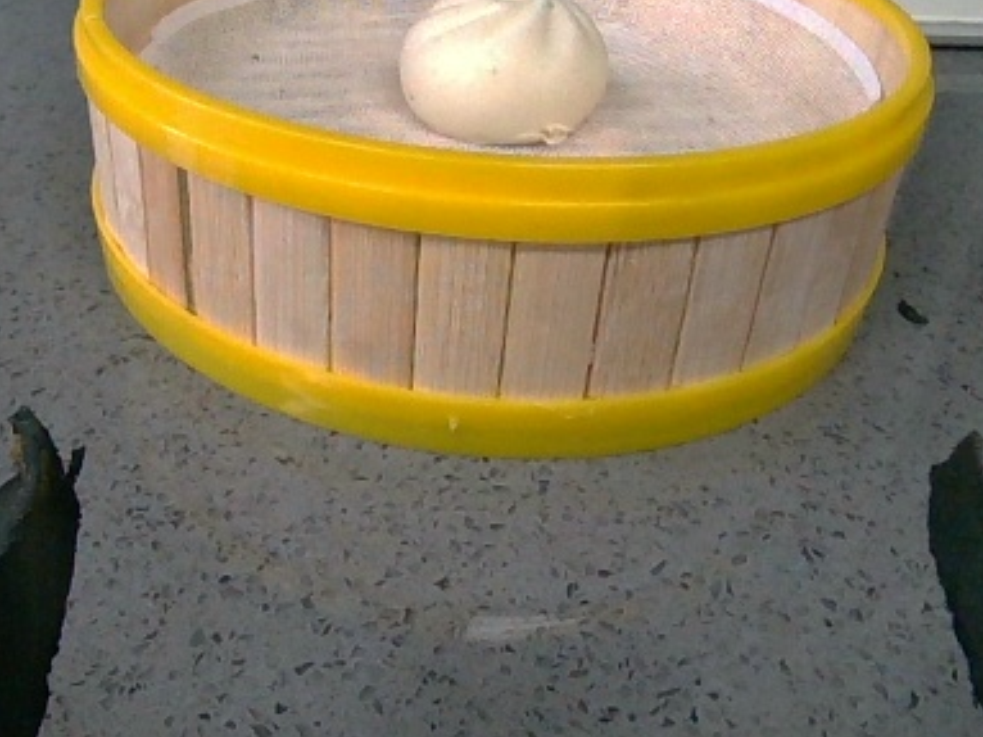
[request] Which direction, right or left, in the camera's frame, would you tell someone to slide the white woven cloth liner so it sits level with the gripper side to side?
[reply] Left
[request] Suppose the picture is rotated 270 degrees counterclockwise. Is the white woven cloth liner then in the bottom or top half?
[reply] Bottom
